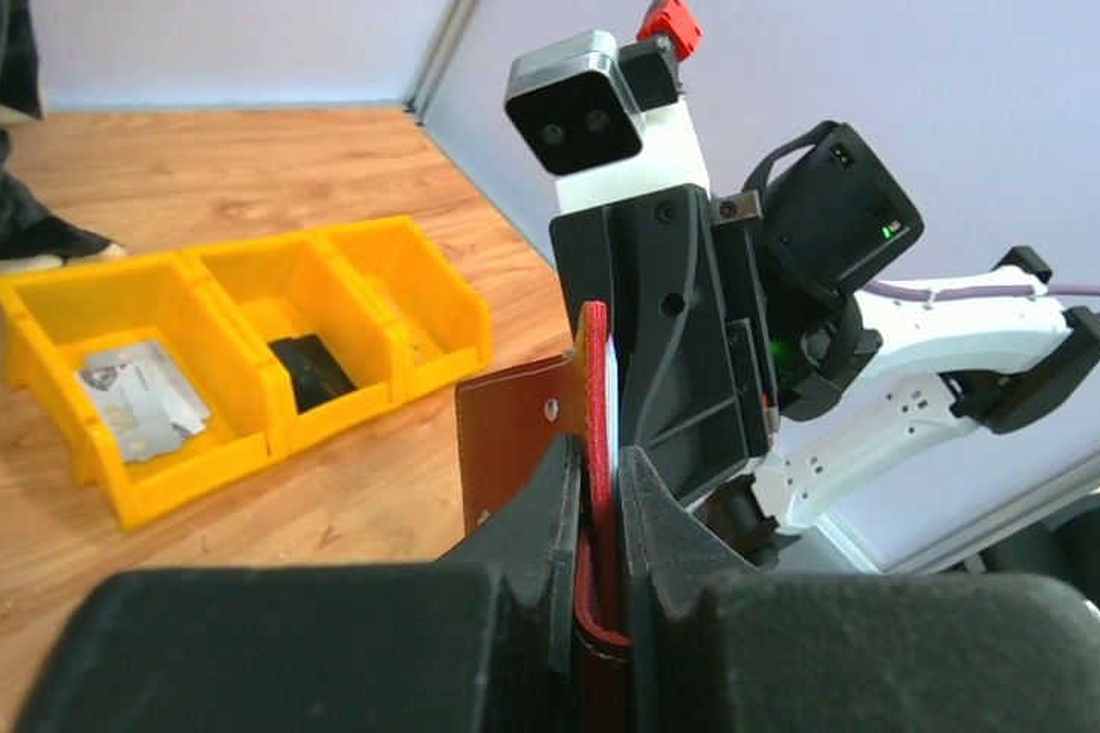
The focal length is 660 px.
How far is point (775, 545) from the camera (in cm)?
62.0
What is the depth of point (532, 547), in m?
0.089
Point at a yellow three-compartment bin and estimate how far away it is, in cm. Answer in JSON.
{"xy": [352, 283], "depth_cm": 59.5}
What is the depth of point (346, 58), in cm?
87.9
